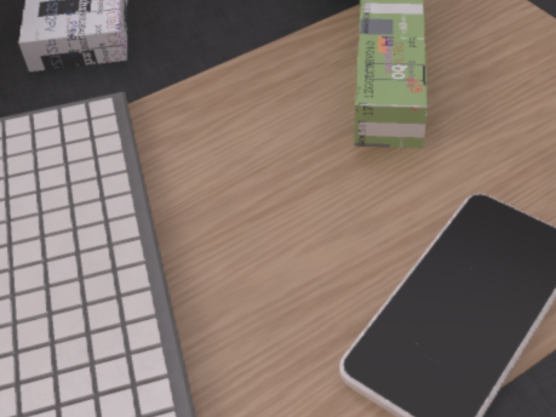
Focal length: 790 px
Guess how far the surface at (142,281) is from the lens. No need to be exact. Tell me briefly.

It's roughly 450 millimeters from the lens.

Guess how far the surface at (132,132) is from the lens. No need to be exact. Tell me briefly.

It's roughly 538 millimeters from the lens.

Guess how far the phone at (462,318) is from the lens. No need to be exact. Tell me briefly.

It's roughly 431 millimeters from the lens.

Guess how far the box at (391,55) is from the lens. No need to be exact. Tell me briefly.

It's roughly 535 millimeters from the lens.

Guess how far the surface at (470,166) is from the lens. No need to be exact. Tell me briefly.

It's roughly 516 millimeters from the lens.

